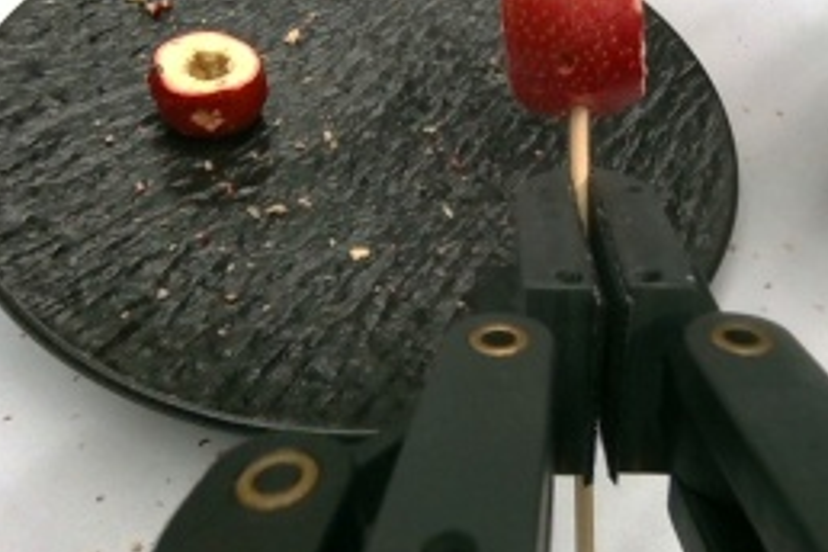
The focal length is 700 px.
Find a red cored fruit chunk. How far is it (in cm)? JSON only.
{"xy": [207, 75], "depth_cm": 19.4}
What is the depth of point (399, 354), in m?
0.152
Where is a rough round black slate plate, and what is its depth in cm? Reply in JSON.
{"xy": [168, 248], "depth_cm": 16.2}
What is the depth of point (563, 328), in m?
0.078
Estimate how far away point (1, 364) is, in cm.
15.2
